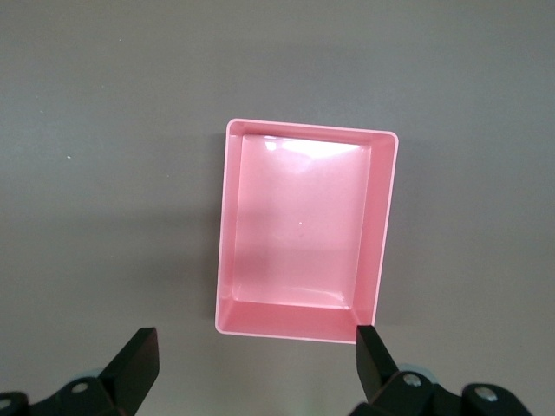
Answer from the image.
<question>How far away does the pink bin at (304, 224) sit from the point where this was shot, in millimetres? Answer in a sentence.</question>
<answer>The estimated depth of the pink bin at (304, 224) from the camera is 586 mm.</answer>
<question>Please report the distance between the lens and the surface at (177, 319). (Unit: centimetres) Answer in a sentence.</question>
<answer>The depth of the surface at (177, 319) is 61.5 cm.</answer>
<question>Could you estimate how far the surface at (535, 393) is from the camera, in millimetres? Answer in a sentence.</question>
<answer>The distance between the lens and the surface at (535, 393) is 628 mm.</answer>
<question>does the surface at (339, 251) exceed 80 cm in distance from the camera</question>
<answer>no</answer>
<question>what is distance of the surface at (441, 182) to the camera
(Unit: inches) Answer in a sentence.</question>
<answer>The z-distance from the camera to the surface at (441, 182) is 22.5 in.</answer>
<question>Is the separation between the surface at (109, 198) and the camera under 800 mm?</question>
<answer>yes</answer>
